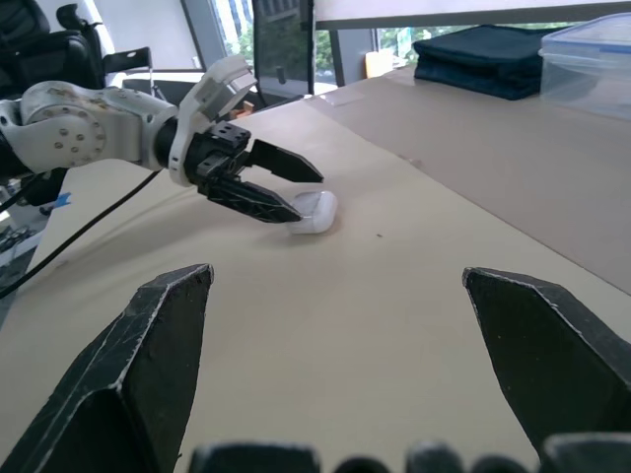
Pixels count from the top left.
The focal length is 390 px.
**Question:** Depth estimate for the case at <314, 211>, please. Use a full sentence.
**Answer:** The depth of the case at <314, 211> is 33 centimeters.

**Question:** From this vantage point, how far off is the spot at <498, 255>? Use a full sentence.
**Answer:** The distance between the lens and the spot at <498, 255> is 27 centimeters.

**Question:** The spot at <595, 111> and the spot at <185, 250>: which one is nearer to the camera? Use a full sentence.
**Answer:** Weighing the spot at <595, 111> against the spot at <185, 250> for camera distance, the nearer is the spot at <185, 250>.

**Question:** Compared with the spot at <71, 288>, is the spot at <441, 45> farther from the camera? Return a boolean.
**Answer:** true

